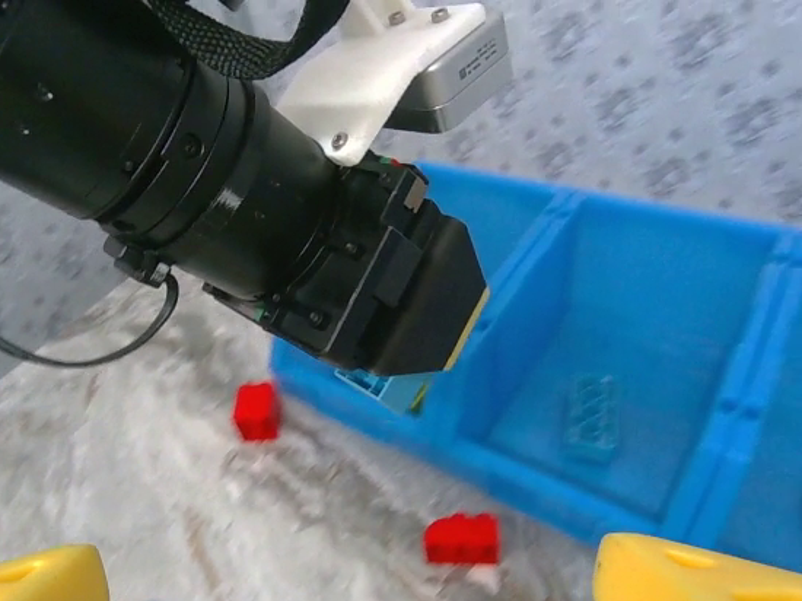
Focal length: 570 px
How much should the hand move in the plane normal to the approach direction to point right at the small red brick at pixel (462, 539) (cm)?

The gripper should go 7.5 cm to the right and 18.8 cm down.

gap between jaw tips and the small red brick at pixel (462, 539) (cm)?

Close to 28.7 cm.

